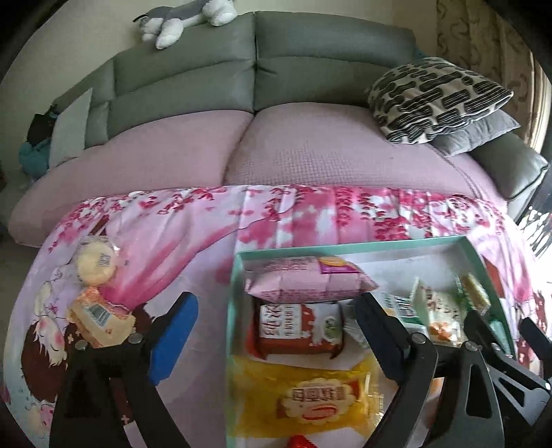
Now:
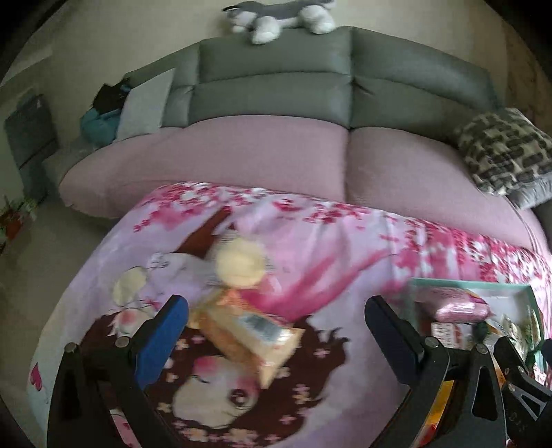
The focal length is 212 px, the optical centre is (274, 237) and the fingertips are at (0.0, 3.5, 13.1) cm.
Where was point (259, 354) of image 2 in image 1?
[95, 337]
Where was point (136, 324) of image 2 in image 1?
[47, 327]
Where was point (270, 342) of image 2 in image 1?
[103, 327]
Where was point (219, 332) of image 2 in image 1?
[79, 322]
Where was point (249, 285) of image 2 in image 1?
[99, 280]
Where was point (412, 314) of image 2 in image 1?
[233, 297]
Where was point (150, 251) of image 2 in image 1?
[54, 267]
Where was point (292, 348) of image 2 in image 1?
[127, 334]
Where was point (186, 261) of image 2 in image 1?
[72, 269]
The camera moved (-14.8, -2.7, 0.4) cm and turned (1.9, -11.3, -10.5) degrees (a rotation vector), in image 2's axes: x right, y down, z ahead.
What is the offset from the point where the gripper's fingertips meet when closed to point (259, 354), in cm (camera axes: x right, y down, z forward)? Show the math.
Same point in image 1: (95, 337)
Lens distortion: too large to triangulate
Depth: about 16.0 cm
Right of the camera: about -1.3 cm
Down from the camera: about 9.9 cm
Offset = (right, down, depth) - fingertips = (-1.3, 9.9, 16.0) - (0.0, 3.5, 13.1) = (-1.3, 6.4, 2.9) cm
Between the fingers? no
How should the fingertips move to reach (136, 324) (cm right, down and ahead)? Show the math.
Same point in image 1: (47, 327)
Lens distortion: too large to triangulate
Depth: about 19.7 cm
Right of the camera: about -16.4 cm
Down from the camera: about 10.3 cm
Offset = (right, down, depth) - fingertips = (-16.4, 10.3, 19.7) - (0.0, 3.5, 13.1) = (-16.4, 6.8, 6.6) cm
Between the fingers? no
